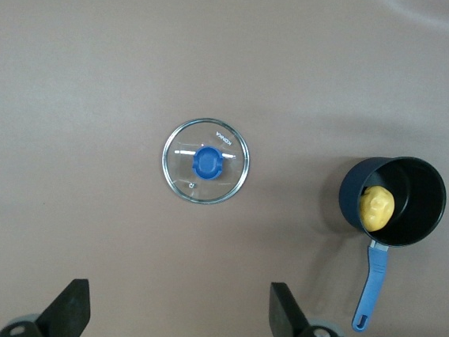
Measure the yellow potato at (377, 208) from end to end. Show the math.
True size ≈ 8.4 cm
Edge pixels: (377, 186), (377, 229)
Size in the image = 229 - 186 = 43 px
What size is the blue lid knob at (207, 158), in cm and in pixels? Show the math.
True size ≈ 6.1 cm
Edge pixels: (207, 146), (207, 179)
Size in the image = 179 - 146 = 33 px
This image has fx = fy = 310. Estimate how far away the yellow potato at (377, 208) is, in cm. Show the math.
Depth = focal length · true size / size in the image = 310 · 8.4 / 43 = 60.6 cm
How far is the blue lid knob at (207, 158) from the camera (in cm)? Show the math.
Depth = focal length · true size / size in the image = 310 · 6.1 / 33 = 57.3 cm
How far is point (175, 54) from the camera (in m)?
0.587
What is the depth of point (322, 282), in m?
0.668
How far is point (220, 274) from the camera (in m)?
0.655
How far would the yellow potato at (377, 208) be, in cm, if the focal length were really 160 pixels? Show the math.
Depth = focal length · true size / size in the image = 160 · 8.4 / 43 = 31.3 cm
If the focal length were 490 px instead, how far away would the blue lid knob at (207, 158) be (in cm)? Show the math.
Depth = focal length · true size / size in the image = 490 · 6.1 / 33 = 90.6 cm
